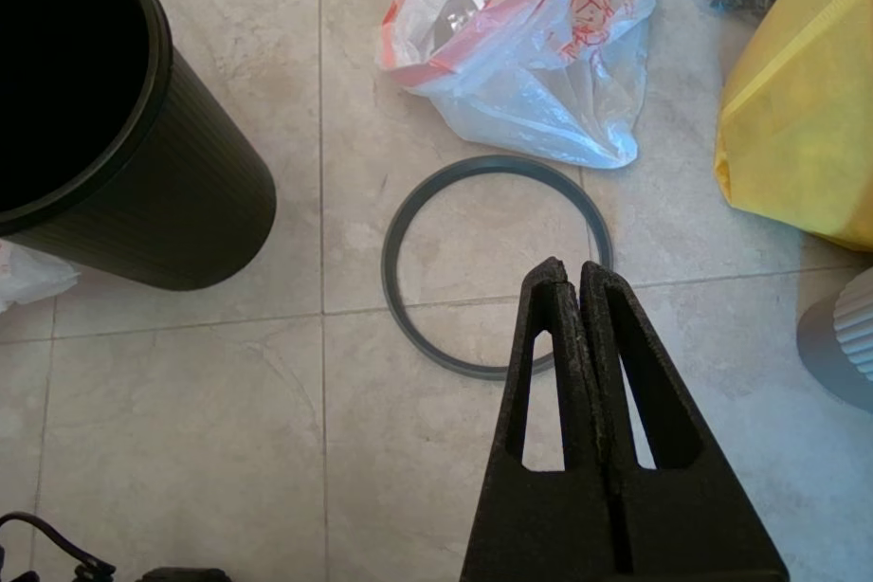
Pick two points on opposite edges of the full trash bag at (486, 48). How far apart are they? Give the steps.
Actual size: about 30.7 cm
Edge pixels: (381, 36), (644, 68)
Apparent size = sqrt((644 - 381)^2 + (68 - 36)^2) = 265 px
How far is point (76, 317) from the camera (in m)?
0.68
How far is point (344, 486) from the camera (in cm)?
63.3
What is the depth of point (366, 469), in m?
0.64
